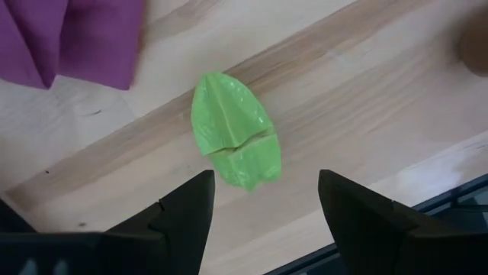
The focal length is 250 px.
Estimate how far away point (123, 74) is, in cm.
15.4
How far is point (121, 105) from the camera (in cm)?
16.8
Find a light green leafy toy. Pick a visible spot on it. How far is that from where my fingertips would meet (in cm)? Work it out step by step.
Where the fingertips would meet: pixel (268, 183), depth ≈ 11.0 cm
Light green leafy toy: pixel (236, 137), depth ≈ 14.2 cm
Ahead = object depth - fingertip depth = 14.2 - 11.0 = 3.2 cm
Right of the fingertips ≈ -1.5 cm
Down from the fingertips ≈ -2.0 cm
Distance = √(ahead² + right² + down²) = √(3.2² + (-1.5)² + (-2.0)²) = 4.1 cm
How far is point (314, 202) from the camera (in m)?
0.211
